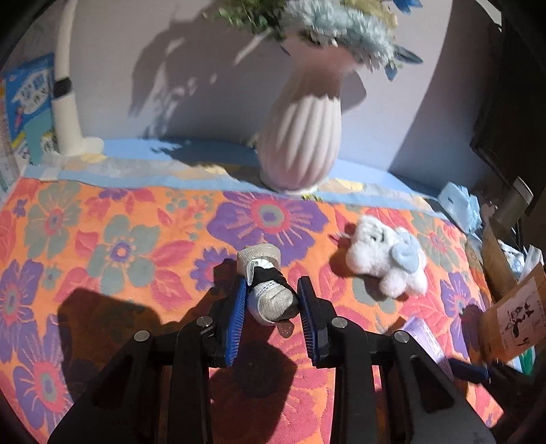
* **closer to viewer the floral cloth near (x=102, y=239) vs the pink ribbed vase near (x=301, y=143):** The floral cloth
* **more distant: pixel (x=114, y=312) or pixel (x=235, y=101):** Pixel (x=235, y=101)
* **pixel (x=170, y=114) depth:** 10.7 inches
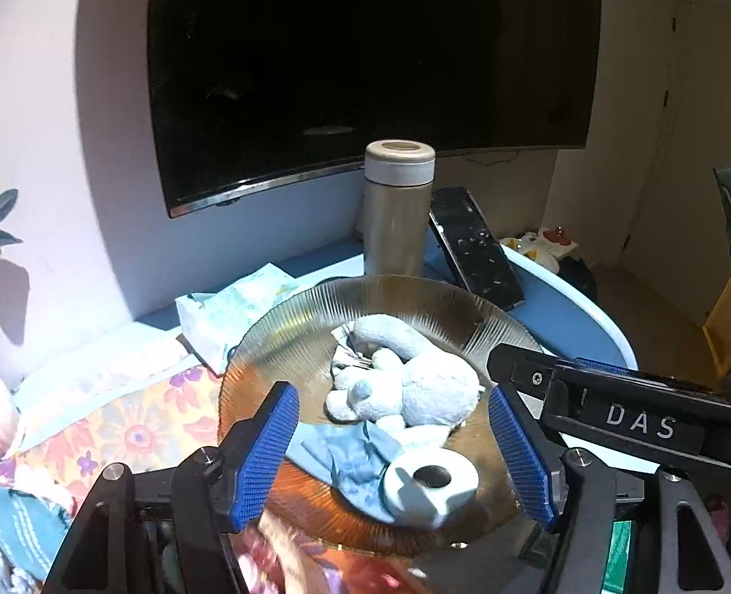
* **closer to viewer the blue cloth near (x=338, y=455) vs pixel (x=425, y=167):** The blue cloth near (x=338, y=455)
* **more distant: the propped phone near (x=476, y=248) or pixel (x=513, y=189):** Pixel (x=513, y=189)
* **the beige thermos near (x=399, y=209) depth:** 12.9 inches
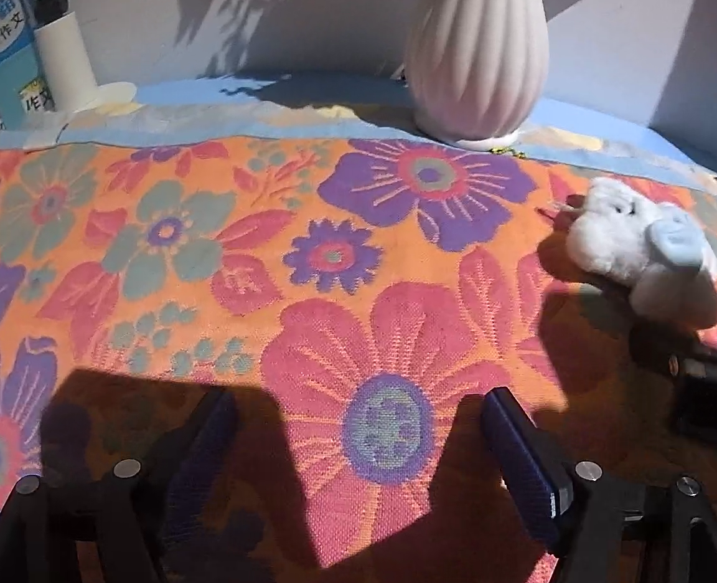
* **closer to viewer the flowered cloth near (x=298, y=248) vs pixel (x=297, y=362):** Pixel (x=297, y=362)
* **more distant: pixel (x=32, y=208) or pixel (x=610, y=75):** Pixel (x=610, y=75)
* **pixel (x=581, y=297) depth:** 5.9 inches
